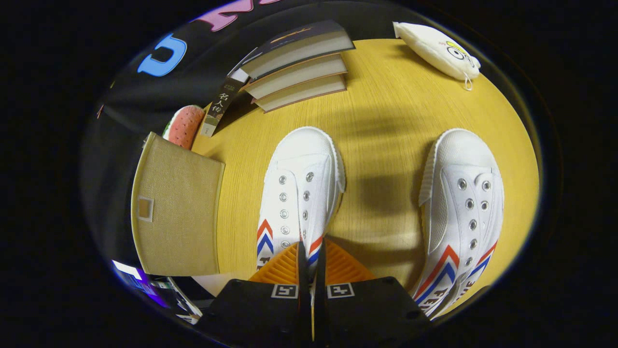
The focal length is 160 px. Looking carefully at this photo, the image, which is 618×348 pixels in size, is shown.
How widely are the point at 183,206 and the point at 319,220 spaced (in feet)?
0.79

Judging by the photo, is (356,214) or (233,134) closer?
(356,214)

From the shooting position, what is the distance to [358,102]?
0.643 feet

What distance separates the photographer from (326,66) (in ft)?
0.56

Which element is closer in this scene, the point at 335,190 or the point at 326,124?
the point at 335,190

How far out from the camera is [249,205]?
235 mm

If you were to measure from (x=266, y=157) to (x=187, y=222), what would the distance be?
0.648 feet

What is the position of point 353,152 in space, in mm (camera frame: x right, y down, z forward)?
(47, -38, 179)

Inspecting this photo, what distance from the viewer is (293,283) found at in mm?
76

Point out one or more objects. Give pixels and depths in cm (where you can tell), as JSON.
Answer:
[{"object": "yellow wood-grain counter", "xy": [386, 125], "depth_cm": 16.7}, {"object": "white pouch", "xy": [439, 50]}, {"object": "tan fabric storage box", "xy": [176, 212]}]

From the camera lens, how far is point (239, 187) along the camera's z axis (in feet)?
0.85

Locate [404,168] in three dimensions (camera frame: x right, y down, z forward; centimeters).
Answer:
(9.5, -1.3, 14.6)

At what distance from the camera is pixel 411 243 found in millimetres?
122

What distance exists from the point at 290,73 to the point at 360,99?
114mm

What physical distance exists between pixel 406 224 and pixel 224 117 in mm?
533

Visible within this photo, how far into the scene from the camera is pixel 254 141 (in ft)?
0.90

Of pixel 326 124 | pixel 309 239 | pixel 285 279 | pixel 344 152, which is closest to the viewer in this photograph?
pixel 285 279

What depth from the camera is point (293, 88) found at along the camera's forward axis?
22.0cm
